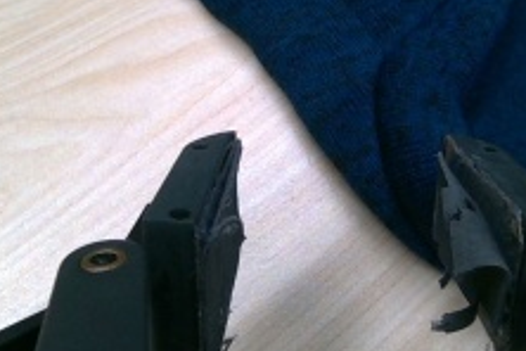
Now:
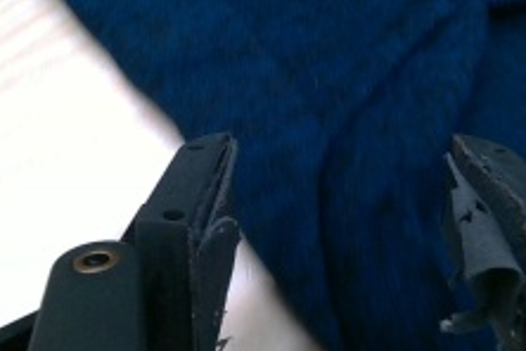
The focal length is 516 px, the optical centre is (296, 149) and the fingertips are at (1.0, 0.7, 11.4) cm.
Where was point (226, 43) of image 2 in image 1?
out of view
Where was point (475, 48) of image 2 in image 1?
out of view
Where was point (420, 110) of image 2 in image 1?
[462, 32]
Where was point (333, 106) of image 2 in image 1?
[386, 29]
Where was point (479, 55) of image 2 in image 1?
out of view
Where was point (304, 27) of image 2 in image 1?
out of view
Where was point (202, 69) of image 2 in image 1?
out of view
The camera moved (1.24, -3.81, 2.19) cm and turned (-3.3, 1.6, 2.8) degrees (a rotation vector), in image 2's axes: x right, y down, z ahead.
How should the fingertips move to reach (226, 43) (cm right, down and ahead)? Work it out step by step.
In image 1: out of view, so can't triangulate
Depth by eye ≈ 15.4 cm
Right of the camera = (x - centre x) · depth / focal length = (226 - 296) · 15.4 / 516 = -2.1 cm
Down from the camera = (y - centre y) · depth / focal length = (43 - 149) · 15.4 / 516 = -3.2 cm
From the fingertips = (right, down, depth) - fingertips = (-2.1, -3.2, 15.4) - (1.0, 0.7, 11.4) = (-3.1, -3.9, 4.0) cm
Between the fingers? no
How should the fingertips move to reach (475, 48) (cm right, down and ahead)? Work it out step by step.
In image 1: out of view, so can't triangulate
Depth by eye ≈ 15.6 cm
Right of the camera = (x - centre x) · depth / focal length = (475 - 296) · 15.6 / 516 = 5.4 cm
Down from the camera = (y - centre y) · depth / focal length = (48 - 149) · 15.6 / 516 = -3.1 cm
From the fingertips = (right, down, depth) - fingertips = (5.4, -3.1, 15.6) - (1.0, 0.7, 11.4) = (4.4, -3.8, 4.2) cm
Between the fingers? no
